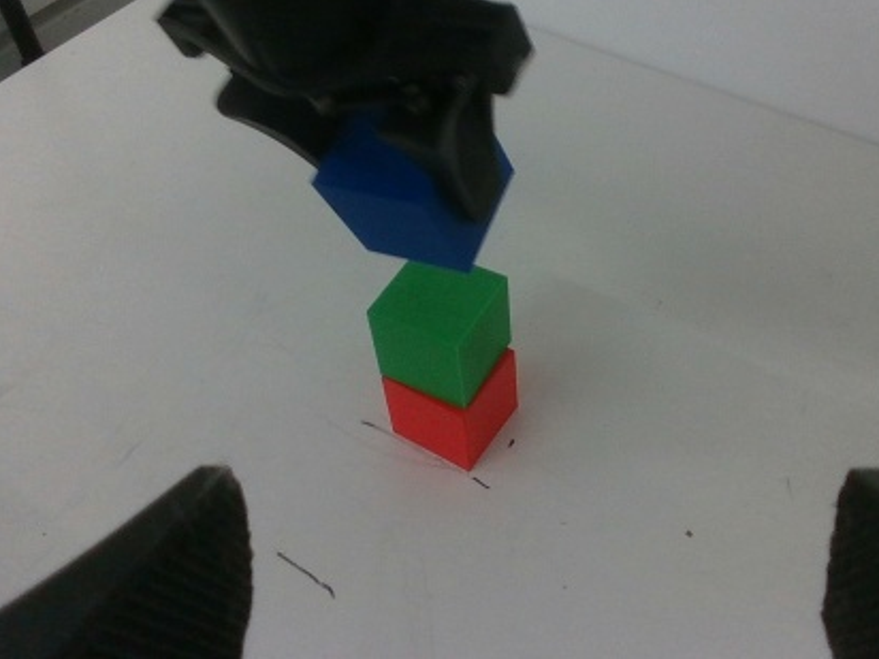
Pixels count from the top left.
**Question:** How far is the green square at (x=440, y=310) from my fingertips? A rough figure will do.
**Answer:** 34 cm.

